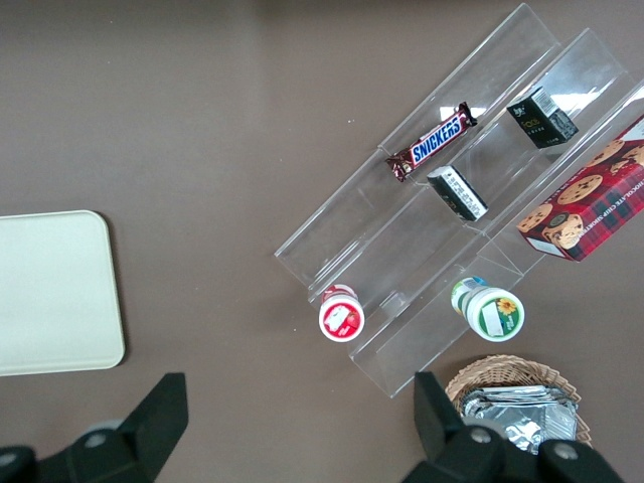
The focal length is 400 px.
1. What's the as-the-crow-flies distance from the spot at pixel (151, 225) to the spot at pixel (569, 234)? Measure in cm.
56.3 cm
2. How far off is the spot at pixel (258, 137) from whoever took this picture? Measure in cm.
61.0 cm
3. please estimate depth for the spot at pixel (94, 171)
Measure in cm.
62.0 cm
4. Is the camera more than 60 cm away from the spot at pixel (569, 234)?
Nope
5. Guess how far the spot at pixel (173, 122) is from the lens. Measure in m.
0.609 m
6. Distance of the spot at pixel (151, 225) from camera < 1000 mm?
Yep
